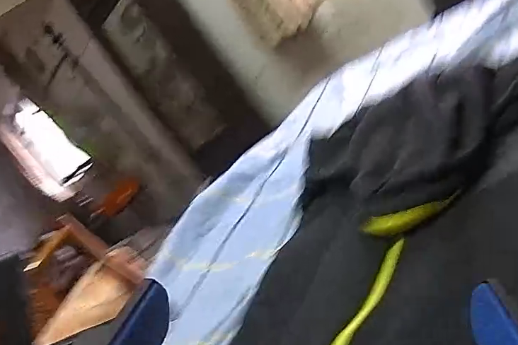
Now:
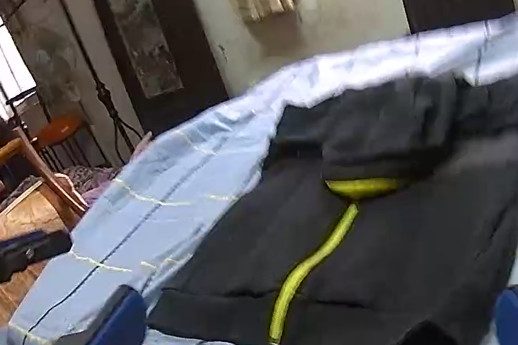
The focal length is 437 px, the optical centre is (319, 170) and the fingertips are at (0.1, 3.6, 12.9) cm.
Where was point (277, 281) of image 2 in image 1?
out of view
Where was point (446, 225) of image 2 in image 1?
[496, 253]
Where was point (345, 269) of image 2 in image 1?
[392, 331]
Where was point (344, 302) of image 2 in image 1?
out of view
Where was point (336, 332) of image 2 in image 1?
out of view
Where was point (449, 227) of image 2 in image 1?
[501, 256]
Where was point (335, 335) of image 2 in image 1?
out of view
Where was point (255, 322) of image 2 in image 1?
out of view
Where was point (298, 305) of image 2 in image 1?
out of view
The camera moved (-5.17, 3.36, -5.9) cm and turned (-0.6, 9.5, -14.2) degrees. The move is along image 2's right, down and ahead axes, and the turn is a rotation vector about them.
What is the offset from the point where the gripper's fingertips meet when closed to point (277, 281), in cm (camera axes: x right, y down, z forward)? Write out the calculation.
In image 1: out of view, so can't triangulate
Depth ≈ 37.0 cm
Right of the camera ≈ -3.7 cm
Down from the camera ≈ 9.6 cm
From the fingertips = (right, down, depth) - fingertips = (-3.7, 9.6, 37.0) - (0.1, 3.6, 12.9) = (-3.8, 6.0, 24.1) cm
Is that point where the fingertips would close? no
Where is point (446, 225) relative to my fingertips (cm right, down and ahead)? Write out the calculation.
In image 1: (496, 253)
Lens distortion: too large to triangulate
Depth ≈ 37.4 cm
Right of the camera ≈ 11.2 cm
Down from the camera ≈ 4.8 cm
From the fingertips = (right, down, depth) - fingertips = (11.2, 4.8, 37.4) - (0.1, 3.6, 12.9) = (11.1, 1.2, 24.5) cm
Is that point where the fingertips would close? no
